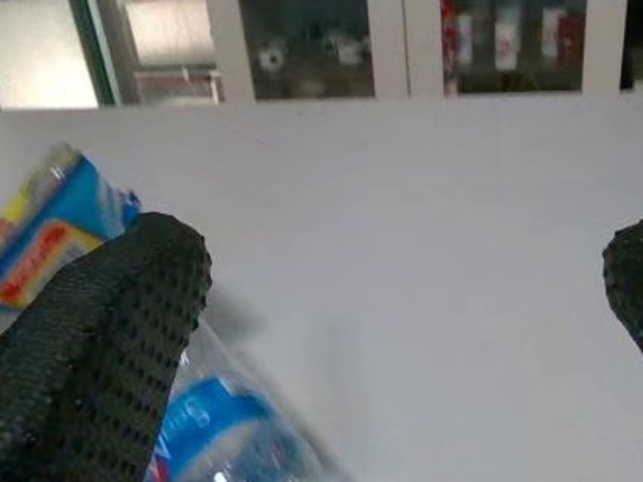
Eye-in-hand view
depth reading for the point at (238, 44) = 1.06 meters
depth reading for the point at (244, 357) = 0.30 meters
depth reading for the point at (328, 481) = 0.22 meters
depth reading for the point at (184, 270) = 0.10 meters
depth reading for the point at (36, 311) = 0.07 meters
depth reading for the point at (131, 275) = 0.08 meters
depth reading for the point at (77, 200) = 0.27 meters
